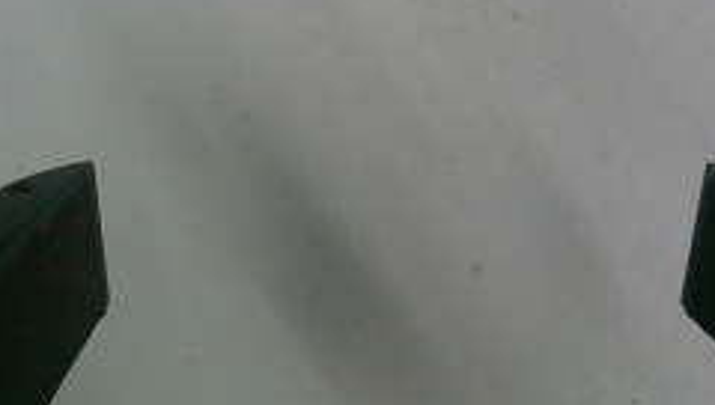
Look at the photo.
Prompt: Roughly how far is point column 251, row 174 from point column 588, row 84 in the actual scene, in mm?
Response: About 74 millimetres apart.

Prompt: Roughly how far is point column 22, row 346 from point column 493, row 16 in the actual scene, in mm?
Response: About 108 millimetres apart.

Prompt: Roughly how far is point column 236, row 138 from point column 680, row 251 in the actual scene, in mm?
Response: About 96 millimetres apart.

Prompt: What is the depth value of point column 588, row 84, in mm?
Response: Looks like 135 millimetres.

